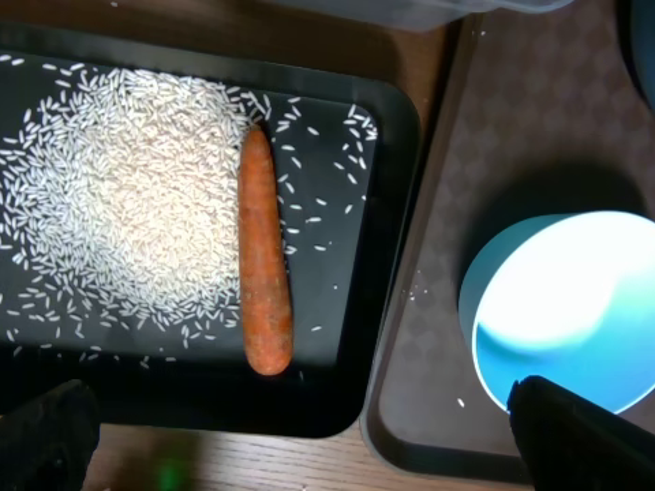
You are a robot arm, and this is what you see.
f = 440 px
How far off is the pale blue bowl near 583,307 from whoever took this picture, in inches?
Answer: 11.0 inches
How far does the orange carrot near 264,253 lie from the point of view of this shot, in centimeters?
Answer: 22.4 centimeters
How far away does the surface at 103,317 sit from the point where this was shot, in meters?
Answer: 0.243 meters
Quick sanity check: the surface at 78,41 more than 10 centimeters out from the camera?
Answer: Yes
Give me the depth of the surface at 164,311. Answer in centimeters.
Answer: 24.7 centimeters
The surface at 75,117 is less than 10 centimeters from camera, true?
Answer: No
